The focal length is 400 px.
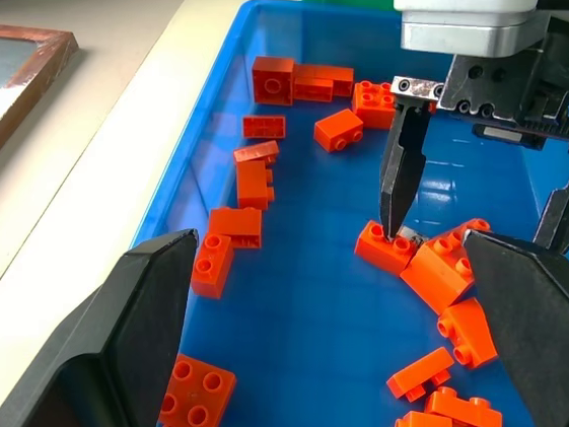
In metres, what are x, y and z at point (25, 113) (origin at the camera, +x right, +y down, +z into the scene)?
(-0.192, -0.075, 0.304)

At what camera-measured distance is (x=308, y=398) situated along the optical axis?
0.598 feet

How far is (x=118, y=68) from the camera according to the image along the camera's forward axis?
1.131 ft

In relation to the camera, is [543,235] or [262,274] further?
[262,274]

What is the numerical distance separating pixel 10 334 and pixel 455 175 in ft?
0.90

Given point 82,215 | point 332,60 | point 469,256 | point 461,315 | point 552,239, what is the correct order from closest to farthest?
point 469,256
point 552,239
point 461,315
point 82,215
point 332,60

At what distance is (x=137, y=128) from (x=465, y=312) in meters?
0.25

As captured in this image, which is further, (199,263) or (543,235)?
(199,263)

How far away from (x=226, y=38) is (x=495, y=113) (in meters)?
0.18

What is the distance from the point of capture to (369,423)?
175 millimetres

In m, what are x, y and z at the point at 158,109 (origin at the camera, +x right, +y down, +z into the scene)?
(-0.096, -0.080, 0.313)

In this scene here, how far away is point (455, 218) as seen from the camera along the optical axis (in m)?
0.24

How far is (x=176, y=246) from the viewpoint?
0.09 m

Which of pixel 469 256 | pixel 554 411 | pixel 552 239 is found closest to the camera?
pixel 554 411

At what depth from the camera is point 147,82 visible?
33.4 cm

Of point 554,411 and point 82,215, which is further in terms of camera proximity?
point 82,215

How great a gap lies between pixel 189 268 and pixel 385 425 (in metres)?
0.13

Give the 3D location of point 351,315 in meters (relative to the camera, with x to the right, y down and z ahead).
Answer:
(0.035, 0.054, 0.207)

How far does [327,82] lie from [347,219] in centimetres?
11.6

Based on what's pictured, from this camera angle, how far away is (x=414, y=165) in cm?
20.6

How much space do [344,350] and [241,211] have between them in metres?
0.09

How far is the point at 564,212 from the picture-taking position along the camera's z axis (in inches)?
5.76

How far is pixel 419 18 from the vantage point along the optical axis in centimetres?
12.1
